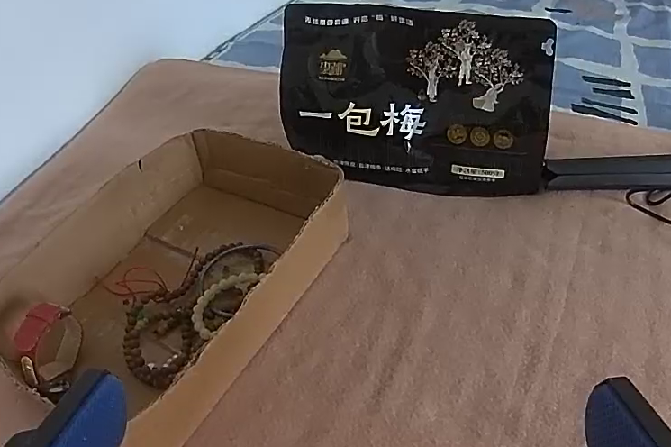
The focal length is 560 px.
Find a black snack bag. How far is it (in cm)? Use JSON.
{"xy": [429, 100], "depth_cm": 46.3}
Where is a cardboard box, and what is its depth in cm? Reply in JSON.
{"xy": [209, 189], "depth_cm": 49.3}
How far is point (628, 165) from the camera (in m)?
0.46
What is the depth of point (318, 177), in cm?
42.4
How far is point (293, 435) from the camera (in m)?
0.31
